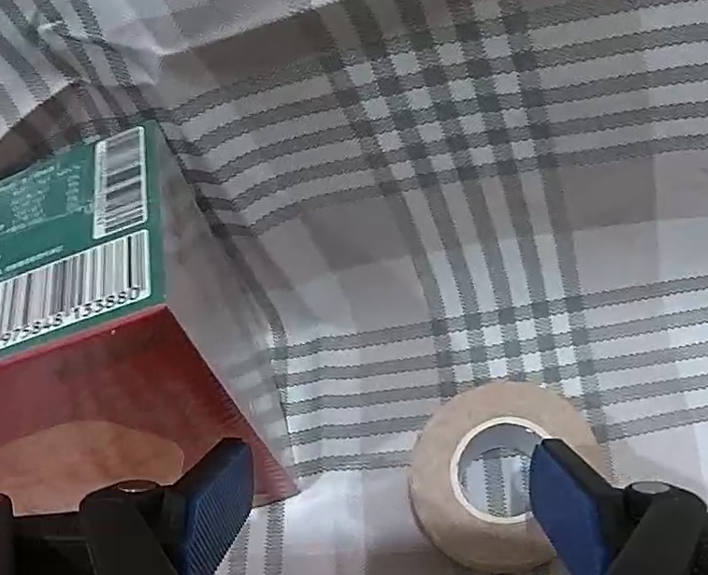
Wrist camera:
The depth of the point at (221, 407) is 15.3 centimeters.
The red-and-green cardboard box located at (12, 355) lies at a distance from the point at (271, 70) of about 8.5 centimeters.
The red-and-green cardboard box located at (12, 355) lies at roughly 12.6 centimeters from the camera.
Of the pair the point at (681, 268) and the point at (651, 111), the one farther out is the point at (681, 268).
